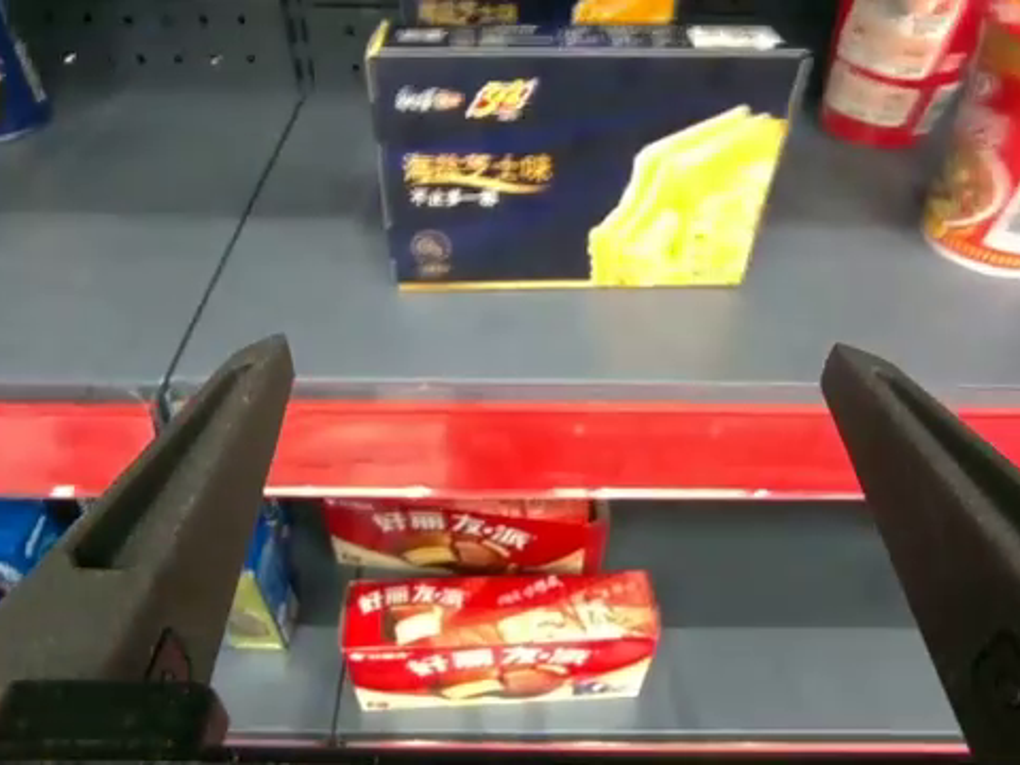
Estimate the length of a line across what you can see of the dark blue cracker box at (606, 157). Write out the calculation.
True size ≈ 16.8 cm
Endpoints: (379, 157), (778, 157)
Apparent size = 778 − 379 = 399 px
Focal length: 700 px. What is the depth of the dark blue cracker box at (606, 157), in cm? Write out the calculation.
Distance from the camera = focal length × true size ÷ apparent size = 700 × 16.8 ÷ 399 = 29.5 cm
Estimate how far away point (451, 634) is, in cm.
53.7
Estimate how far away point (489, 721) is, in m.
0.597
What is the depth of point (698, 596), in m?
0.682
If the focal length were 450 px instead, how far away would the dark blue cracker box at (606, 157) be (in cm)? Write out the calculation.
Distance from the camera = focal length × true size ÷ apparent size = 450 × 16.8 ÷ 399 = 18.9 cm
